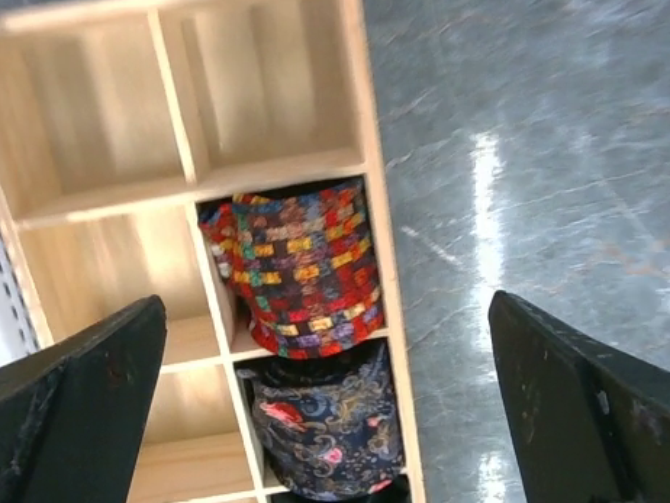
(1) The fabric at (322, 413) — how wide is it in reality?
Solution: 6.6 cm
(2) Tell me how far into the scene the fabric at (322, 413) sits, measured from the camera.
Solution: 24.2 cm
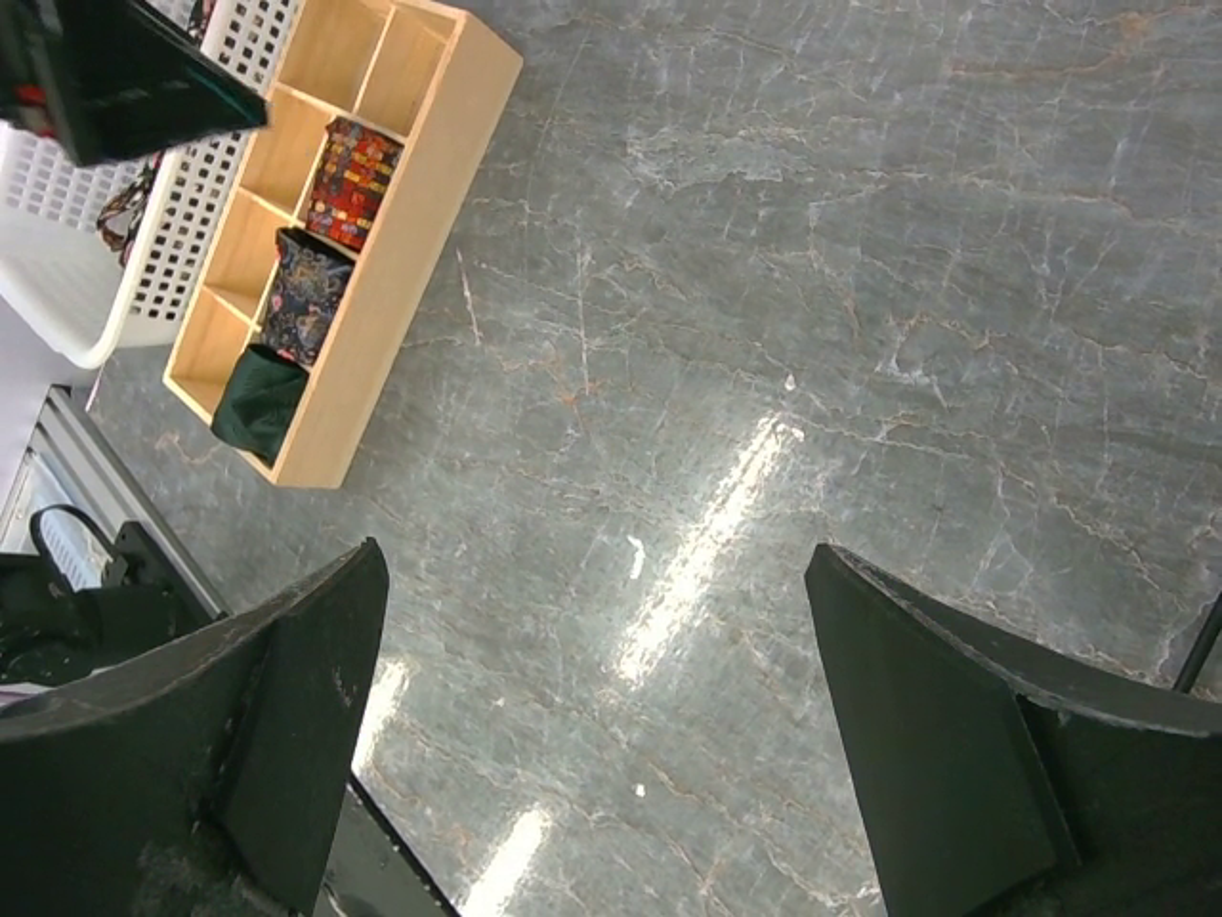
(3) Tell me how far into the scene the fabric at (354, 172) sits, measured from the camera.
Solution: 43.9 cm
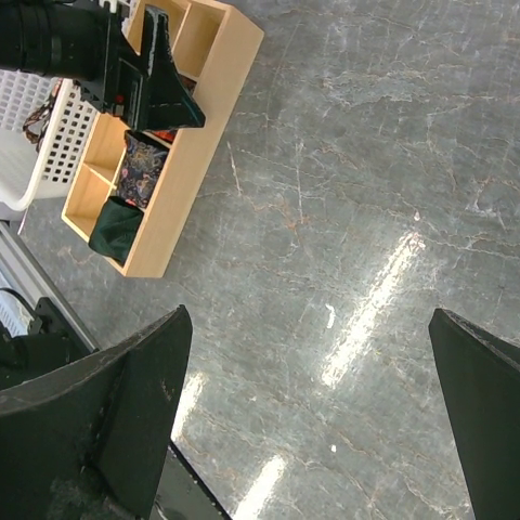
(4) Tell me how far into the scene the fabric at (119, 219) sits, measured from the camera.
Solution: 46.8 cm
